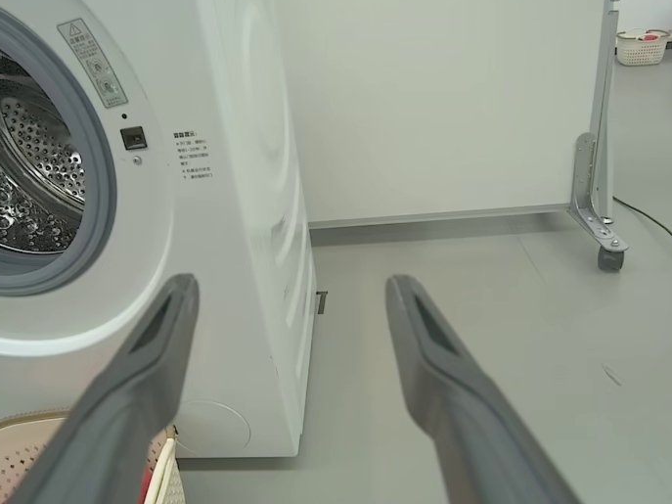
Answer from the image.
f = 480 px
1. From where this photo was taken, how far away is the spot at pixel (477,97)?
923 millimetres
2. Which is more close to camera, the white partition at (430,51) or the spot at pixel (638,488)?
the spot at pixel (638,488)
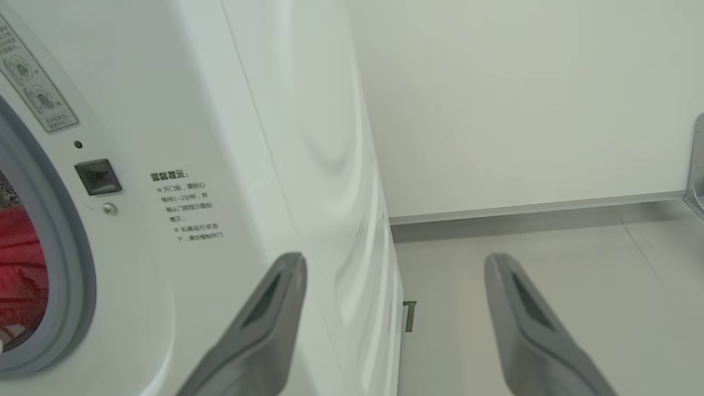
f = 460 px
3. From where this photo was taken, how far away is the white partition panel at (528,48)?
712 millimetres
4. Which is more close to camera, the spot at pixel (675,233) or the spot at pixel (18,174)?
the spot at pixel (18,174)
